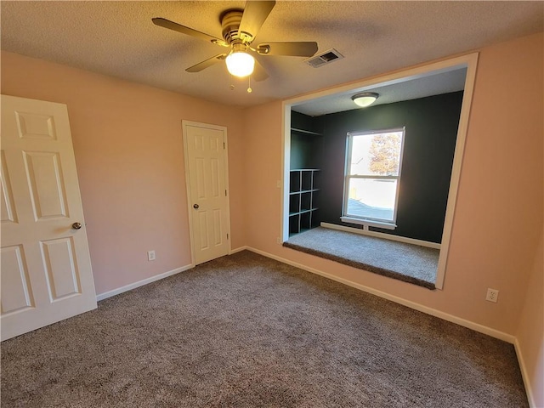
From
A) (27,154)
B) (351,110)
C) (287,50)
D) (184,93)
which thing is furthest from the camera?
(351,110)

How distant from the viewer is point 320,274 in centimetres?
300

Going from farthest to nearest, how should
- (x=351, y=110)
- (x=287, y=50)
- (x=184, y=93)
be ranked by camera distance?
(x=351, y=110) > (x=184, y=93) > (x=287, y=50)

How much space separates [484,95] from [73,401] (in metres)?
3.63

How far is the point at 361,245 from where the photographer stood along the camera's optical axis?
3.39m

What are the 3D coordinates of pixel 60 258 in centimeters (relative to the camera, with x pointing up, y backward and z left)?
(-51, -205, 196)

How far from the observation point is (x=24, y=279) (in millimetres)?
1896

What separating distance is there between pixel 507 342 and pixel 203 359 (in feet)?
8.17

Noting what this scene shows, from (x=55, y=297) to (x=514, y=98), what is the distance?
4.20m

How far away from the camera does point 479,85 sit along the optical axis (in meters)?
1.78

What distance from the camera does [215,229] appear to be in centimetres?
344

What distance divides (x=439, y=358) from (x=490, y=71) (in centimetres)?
226

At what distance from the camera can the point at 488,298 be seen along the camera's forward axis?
1899 mm

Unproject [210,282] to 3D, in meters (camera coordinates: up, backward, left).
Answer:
(-1.00, -2.80, 0.78)

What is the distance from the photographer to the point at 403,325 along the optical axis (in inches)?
80.4

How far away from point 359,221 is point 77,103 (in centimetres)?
421

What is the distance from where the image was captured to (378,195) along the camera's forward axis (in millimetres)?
3910

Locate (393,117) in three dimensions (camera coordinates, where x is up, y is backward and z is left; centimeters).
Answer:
(139, -356, -196)

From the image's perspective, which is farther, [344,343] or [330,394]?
[344,343]

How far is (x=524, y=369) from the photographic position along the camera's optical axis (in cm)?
155

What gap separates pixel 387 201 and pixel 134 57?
12.8ft

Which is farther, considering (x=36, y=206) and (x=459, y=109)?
(x=459, y=109)

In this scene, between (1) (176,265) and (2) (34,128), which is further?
(1) (176,265)
